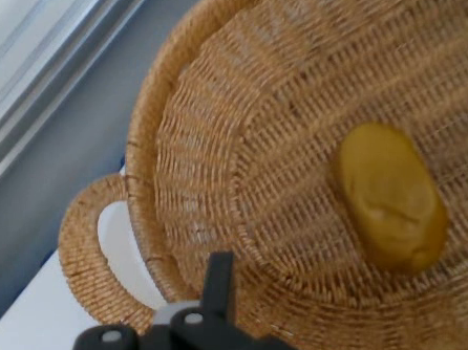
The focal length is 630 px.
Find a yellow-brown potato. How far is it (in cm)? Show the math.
Pixel: (387, 187)
Opposite edges: (363, 123), (420, 270)
Size in the image = √((420 − 363)² + (270 − 123)²) = 158 px
Real size ≈ 9.0 cm
Distance = focal length × real size / size in the image = 630 × 9.0 / 158 = 35.9 cm
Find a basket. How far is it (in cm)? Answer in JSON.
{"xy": [402, 19], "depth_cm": 43.3}
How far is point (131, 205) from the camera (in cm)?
37.5
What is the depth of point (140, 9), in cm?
61.4
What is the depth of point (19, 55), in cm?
56.0
